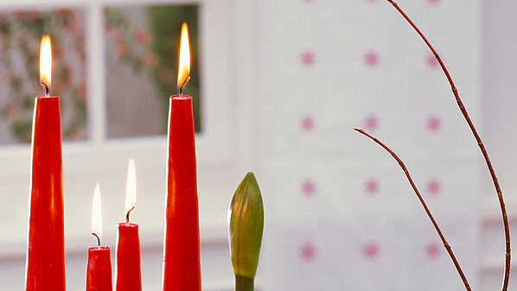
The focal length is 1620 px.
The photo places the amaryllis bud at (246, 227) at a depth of 1.10 m.
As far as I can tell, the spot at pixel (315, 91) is 2.69 m from the camera.
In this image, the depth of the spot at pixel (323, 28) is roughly 2.67 m.
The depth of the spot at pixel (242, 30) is 2.90 m.
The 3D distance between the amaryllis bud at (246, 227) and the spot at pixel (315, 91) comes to 1.65 m.
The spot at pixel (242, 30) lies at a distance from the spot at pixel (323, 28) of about 0.26 m.
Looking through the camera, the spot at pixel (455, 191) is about 2.77 m away.
